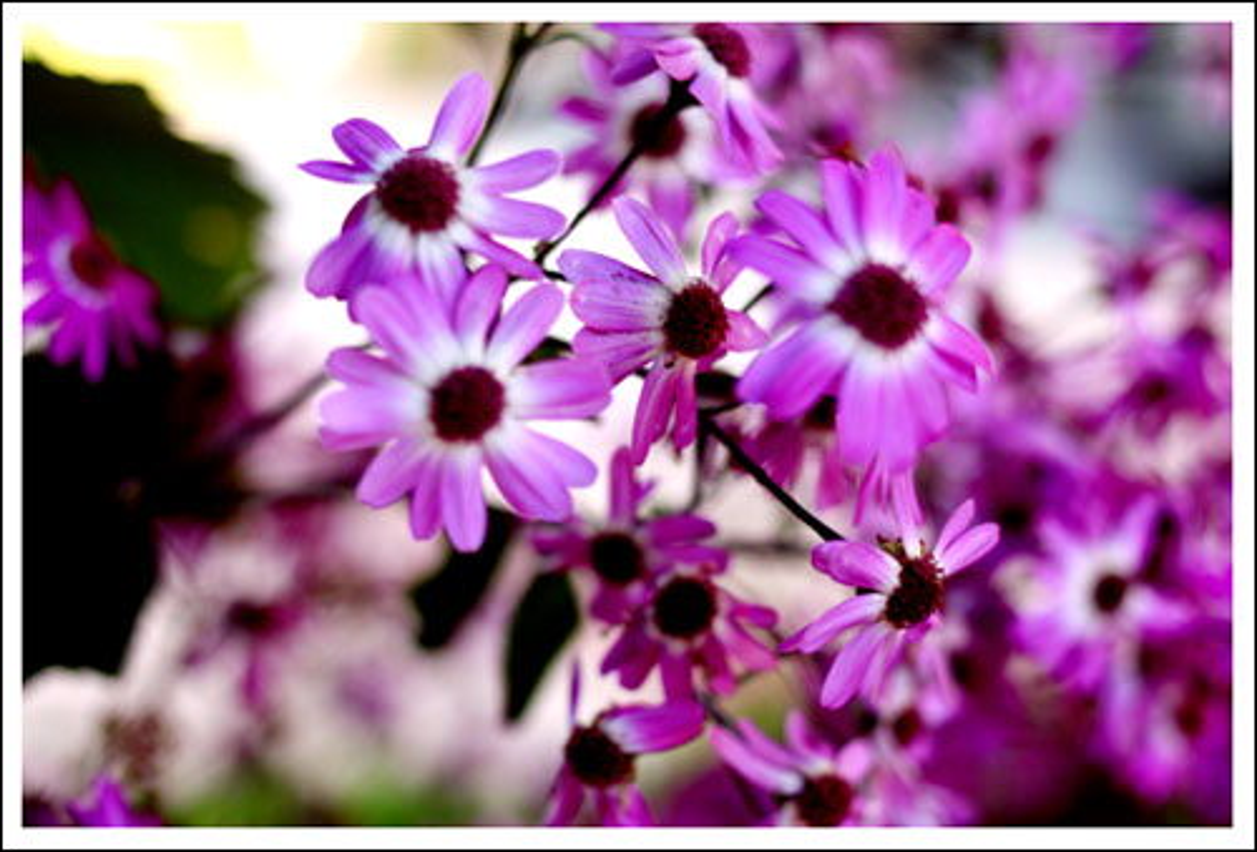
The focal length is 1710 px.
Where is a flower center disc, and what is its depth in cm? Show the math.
Location: (881, 307)
Opposite edges: (843, 287), (921, 325)
Size in the image = sqrt((921 - 843)**2 + (325 - 287)**2) = 87 px
Actual size ~ 1.0 cm
Distance from the camera = focal length * actual size / size in the image = 1710 * 1.0 / 87 = 19.7 cm
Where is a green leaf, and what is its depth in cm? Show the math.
Location: (147, 192)
Opposite edges: (23, 64), (247, 292)
Size in the image = sqrt((247 - 23)**2 + (292 - 64)**2) = 320 px
Actual size ~ 5.7 cm
Distance from the camera = focal length * actual size / size in the image = 1710 * 5.7 / 320 = 30.5 cm
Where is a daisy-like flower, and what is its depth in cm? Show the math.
Location: (866, 317)
Opposite edges: (843, 162), (896, 501)
Size in the image = sqrt((896 - 843)**2 + (501 - 162)**2) = 343 px
Actual size ~ 4.0 cm
Distance from the camera = focal length * actual size / size in the image = 1710 * 4.0 / 343 = 19.9 cm
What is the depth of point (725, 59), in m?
0.222
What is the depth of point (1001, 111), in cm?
34.4
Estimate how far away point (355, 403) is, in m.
0.194
